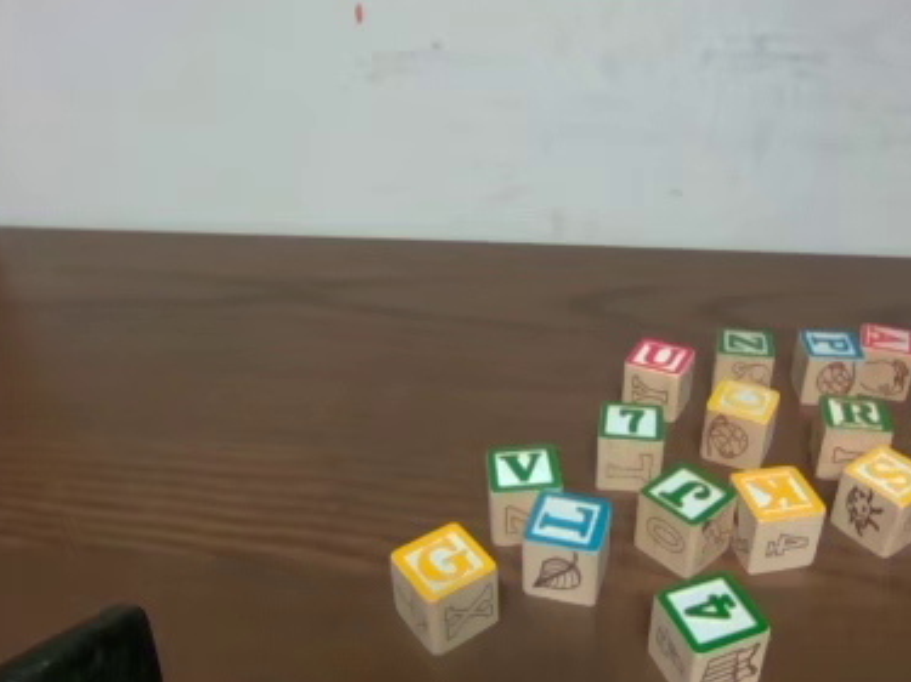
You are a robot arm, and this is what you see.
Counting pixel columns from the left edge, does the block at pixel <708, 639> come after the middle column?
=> yes
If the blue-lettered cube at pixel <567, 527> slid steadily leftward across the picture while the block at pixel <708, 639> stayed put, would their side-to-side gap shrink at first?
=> no
